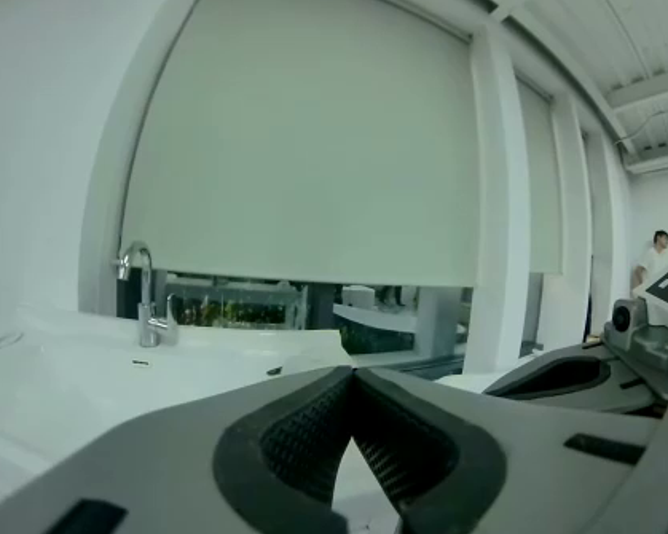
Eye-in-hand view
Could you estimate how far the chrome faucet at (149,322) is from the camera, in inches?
19
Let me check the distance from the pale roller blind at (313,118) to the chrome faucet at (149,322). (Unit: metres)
0.84
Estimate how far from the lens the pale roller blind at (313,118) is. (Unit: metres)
0.80
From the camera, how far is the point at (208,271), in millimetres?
749
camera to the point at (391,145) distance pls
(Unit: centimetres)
90
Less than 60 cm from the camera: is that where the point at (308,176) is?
nope
